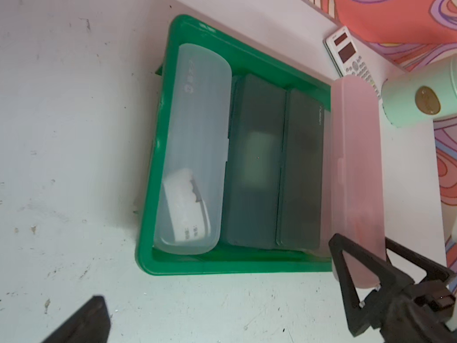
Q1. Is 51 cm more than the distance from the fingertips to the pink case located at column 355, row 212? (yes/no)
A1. yes

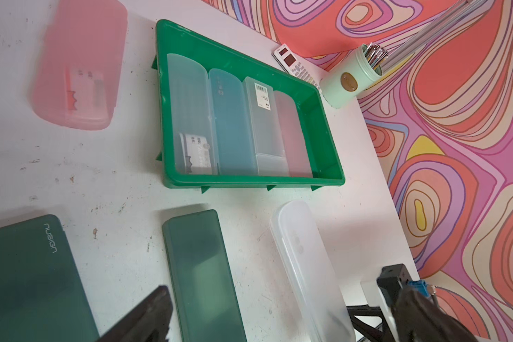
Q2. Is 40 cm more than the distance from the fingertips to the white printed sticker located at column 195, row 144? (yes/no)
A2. yes

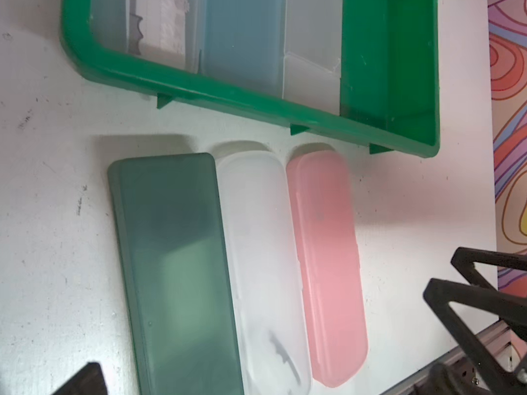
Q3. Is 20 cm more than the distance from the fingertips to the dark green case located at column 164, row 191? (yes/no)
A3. yes

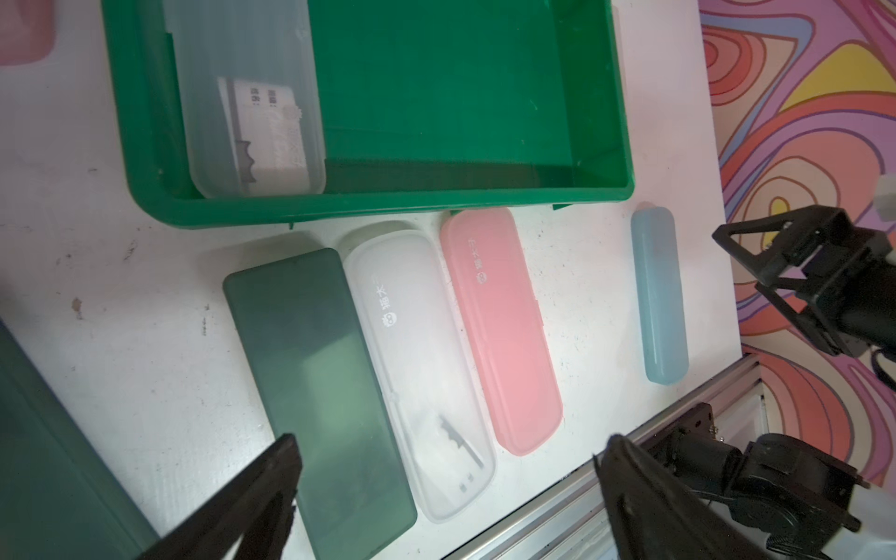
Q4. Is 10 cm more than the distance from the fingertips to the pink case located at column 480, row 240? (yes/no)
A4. no

